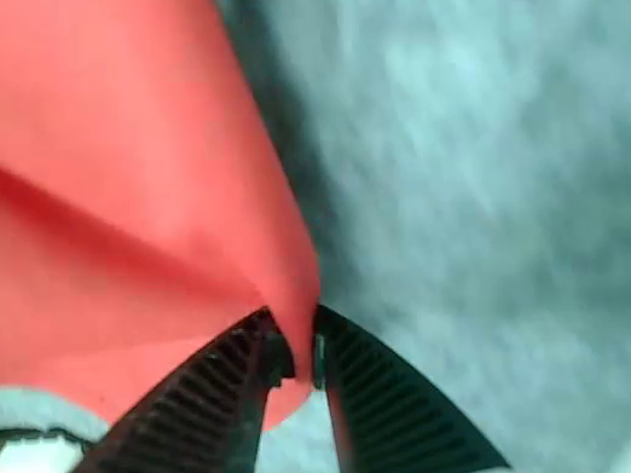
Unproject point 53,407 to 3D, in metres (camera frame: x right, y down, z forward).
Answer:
(-0.107, 0.070, 0.228)

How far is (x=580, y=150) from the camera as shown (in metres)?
0.093

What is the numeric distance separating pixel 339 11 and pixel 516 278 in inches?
2.56

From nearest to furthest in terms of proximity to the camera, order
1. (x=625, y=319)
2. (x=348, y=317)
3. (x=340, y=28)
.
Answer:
(x=340, y=28)
(x=625, y=319)
(x=348, y=317)

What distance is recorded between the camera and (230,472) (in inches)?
3.45

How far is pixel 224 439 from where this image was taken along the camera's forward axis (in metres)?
0.090

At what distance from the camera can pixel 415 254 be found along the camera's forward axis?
0.387ft

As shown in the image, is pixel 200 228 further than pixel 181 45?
Yes

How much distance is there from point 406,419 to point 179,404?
3.9 cm

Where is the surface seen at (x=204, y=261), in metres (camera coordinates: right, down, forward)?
(-0.027, 0.006, 0.133)

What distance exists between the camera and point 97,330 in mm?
168

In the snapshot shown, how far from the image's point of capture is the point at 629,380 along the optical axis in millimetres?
126

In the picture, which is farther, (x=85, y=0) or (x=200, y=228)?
(x=200, y=228)

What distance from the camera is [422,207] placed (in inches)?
4.27

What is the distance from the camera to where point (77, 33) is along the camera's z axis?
10.2 centimetres

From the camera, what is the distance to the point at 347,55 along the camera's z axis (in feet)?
0.304

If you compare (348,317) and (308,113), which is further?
(348,317)

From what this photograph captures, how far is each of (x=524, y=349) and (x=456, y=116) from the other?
0.064 m

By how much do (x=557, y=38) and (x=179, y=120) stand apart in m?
0.067

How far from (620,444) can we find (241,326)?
10.5 centimetres

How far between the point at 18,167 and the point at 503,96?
11.0 centimetres

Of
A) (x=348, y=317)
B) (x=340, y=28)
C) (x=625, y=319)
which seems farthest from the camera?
(x=348, y=317)

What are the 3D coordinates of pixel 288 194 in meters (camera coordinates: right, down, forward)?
(-0.006, -0.009, 0.114)
